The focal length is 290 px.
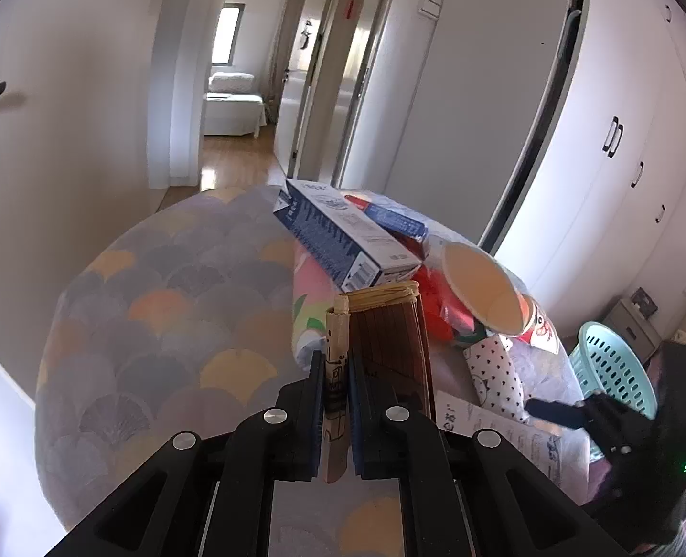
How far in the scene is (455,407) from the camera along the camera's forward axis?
6.86 inches

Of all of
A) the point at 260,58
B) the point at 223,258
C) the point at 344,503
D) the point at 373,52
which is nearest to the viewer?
the point at 344,503

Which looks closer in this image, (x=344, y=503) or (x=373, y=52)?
(x=344, y=503)

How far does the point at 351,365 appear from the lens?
10.1cm

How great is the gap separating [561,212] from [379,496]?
2.697 ft

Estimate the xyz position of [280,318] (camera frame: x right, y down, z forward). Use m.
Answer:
(-0.058, 0.037, 0.267)

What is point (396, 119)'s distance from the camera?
972 millimetres

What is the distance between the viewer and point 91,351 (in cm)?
17.8

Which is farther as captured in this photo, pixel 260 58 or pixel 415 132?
pixel 260 58

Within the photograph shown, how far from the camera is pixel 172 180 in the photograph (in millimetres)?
2025

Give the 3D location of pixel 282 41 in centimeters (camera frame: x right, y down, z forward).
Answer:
(-91.3, -371.1, 342.4)

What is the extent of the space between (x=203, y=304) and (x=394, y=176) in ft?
3.134

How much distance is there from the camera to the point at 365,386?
8.8cm

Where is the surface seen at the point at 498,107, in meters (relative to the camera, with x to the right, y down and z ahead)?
(0.363, -0.401, 0.531)

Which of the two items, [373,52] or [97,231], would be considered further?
[373,52]

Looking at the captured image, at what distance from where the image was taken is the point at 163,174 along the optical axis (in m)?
1.959

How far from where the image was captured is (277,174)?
8.488 feet

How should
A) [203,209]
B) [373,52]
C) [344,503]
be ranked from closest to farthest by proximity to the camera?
[344,503]
[203,209]
[373,52]

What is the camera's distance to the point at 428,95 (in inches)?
31.67

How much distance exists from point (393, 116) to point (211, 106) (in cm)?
300.1

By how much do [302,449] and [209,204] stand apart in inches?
15.43

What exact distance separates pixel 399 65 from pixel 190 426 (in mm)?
1126

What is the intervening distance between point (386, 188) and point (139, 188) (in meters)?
1.004
